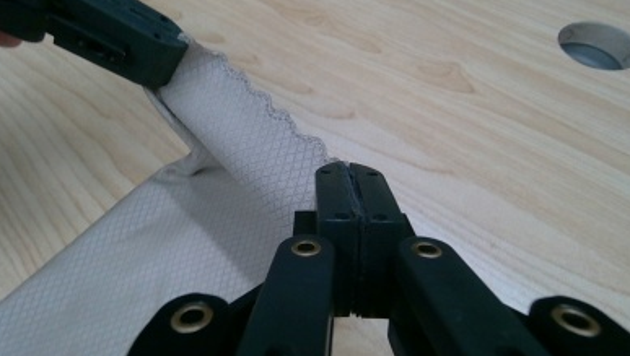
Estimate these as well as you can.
Camera-wise, point (399, 166) or point (341, 194), which is closer? point (341, 194)
Which of these is closer to the viewer: point (411, 182) or point (510, 286)? point (510, 286)
Please determine whether point (129, 200) is closer to the camera than point (75, 319). Yes or no? no
Camera distance of point (456, 47)? Give it in centimeters. 24.0
Say how far point (456, 47) is from point (510, 286). Give it in centimeters. 16.2
So how far is point (411, 182) from point (341, 194)? Give it in centimeters. 10.7
dist point (129, 200) to point (399, 166)? Give it in centimeters. 14.6
